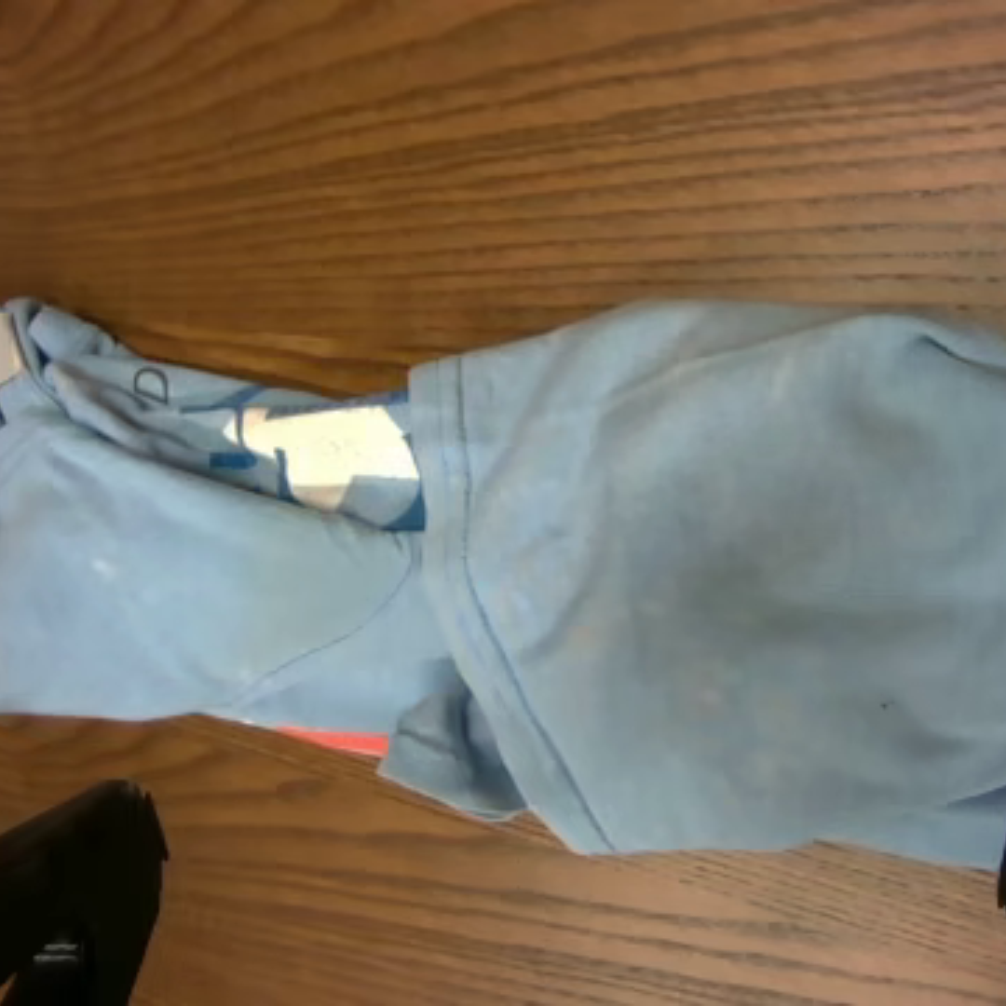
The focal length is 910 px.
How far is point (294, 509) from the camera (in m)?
0.295
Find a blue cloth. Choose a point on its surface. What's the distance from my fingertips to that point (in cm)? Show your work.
Where the fingertips would meet: pixel (579, 832), depth ≈ 9.5 cm
Blue cloth: pixel (792, 602), depth ≈ 24.1 cm
Forward = object depth - fingertip depth = 24.1 - 9.5 = 14.6 cm
Right of the fingertips ≈ 5.6 cm
Down from the fingertips ≈ -0.7 cm
Total distance = sqrt(forward^2 + right^2 + down^2) = sqrt(14.6^2 + 5.6^2 + (-0.7)^2) = 15.7 cm
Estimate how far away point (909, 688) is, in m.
0.233
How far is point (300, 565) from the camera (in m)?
0.293
